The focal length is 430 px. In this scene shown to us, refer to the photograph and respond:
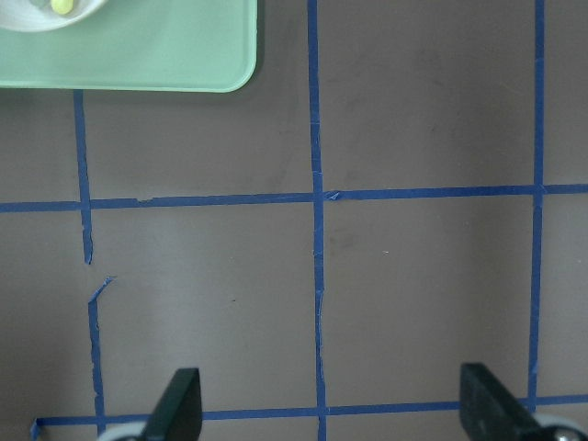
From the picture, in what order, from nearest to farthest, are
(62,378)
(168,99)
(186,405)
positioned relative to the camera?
(186,405) → (168,99) → (62,378)

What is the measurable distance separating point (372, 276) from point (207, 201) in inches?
7.65

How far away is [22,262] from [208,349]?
217 millimetres

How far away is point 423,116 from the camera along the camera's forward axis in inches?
17.55

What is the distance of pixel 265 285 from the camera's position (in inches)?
18.13

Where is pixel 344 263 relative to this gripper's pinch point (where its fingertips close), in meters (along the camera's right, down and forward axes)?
(0.041, -0.013, 0.300)

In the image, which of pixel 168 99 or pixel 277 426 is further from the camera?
pixel 277 426

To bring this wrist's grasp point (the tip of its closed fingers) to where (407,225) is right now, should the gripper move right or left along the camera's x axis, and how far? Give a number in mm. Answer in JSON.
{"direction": "right", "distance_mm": 108}

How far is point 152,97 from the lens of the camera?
0.436m

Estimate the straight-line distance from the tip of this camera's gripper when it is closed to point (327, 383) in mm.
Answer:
337

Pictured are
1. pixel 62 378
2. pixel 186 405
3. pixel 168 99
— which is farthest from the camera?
pixel 62 378

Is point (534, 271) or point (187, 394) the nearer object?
point (187, 394)

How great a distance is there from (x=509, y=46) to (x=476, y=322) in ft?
0.968

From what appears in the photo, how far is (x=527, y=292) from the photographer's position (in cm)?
46.9

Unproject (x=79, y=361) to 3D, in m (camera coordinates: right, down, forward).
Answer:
(-0.235, 0.152, 0.464)

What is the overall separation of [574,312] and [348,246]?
265 mm

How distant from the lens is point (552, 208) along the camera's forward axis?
18.09 inches

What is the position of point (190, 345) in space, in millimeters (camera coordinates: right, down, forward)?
(-114, 135, 465)

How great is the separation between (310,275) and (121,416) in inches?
10.35

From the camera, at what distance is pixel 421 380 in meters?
0.477

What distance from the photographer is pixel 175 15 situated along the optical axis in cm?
42.7

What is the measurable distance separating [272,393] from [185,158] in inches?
10.77

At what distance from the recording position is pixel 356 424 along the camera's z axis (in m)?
0.481

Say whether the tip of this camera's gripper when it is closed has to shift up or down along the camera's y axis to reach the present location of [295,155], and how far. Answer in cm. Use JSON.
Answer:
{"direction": "up", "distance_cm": 12.7}

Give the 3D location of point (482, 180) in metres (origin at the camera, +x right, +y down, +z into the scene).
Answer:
(0.200, -0.044, 0.455)

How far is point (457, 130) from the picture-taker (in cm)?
44.8

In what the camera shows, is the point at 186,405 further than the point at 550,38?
No
